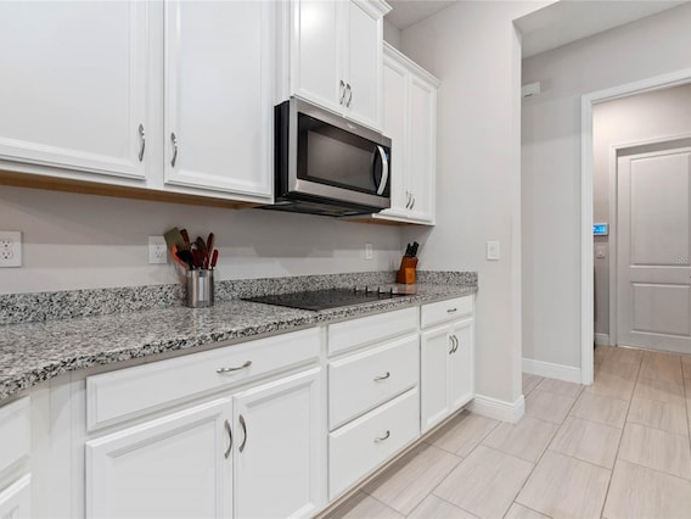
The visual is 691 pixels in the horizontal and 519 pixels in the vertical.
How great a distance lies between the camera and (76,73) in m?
1.05

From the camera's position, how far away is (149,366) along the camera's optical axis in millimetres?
907

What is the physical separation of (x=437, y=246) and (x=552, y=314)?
1.35 meters

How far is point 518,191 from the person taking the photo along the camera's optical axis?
2472mm

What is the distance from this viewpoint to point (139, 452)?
0.90 meters

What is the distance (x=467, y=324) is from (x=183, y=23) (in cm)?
219

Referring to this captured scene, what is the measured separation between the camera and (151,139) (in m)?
1.21

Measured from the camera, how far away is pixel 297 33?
156 centimetres

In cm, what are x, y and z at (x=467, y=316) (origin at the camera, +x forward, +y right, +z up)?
(240, 80, -37)

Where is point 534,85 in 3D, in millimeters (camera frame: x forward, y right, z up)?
(3298, 1691, 1557)

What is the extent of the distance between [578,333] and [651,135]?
248 centimetres

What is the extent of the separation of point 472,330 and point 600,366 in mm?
1980

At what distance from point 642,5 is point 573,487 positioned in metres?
3.12

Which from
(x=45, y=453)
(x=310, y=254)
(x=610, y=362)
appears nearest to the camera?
(x=45, y=453)

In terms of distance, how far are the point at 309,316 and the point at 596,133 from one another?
4.55m

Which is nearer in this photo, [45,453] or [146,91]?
[45,453]

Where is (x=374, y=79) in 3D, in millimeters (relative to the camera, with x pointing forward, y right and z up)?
(1983, 154, 989)

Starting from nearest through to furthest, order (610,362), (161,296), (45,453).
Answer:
(45,453) < (161,296) < (610,362)

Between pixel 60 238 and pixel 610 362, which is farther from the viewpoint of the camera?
pixel 610 362

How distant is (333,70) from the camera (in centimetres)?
174

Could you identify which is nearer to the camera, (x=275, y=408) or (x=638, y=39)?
(x=275, y=408)

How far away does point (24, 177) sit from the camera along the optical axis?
106 centimetres

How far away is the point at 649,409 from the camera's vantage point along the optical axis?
8.38ft
